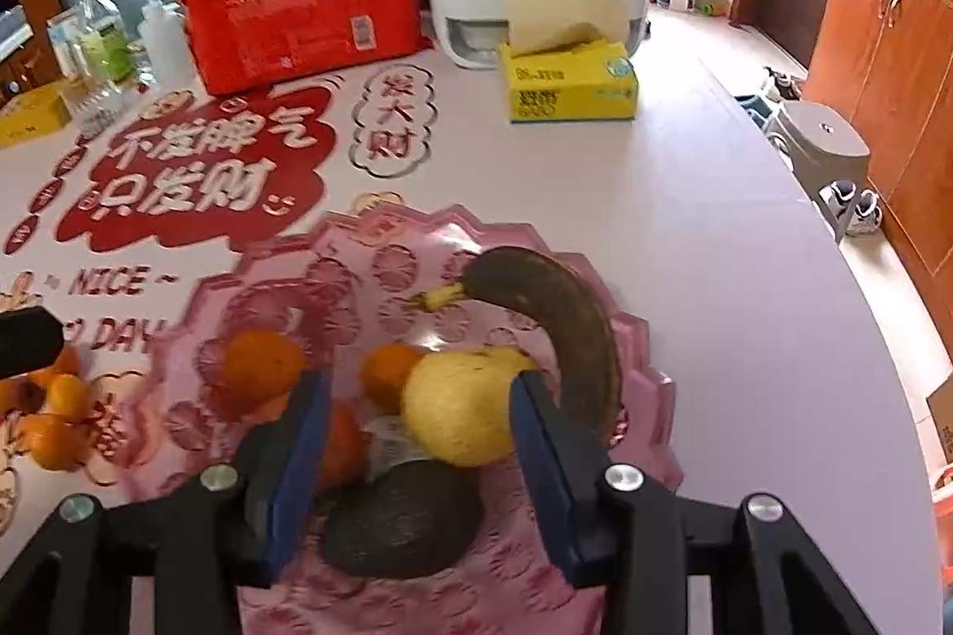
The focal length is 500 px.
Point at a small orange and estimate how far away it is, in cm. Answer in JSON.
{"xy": [383, 373], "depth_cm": 26.7}
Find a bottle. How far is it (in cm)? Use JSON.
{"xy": [103, 18], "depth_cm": 59.1}
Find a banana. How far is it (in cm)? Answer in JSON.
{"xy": [514, 278], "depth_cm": 25.7}
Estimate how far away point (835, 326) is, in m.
0.282
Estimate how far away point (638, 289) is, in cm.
33.2
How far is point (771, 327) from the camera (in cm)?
29.3
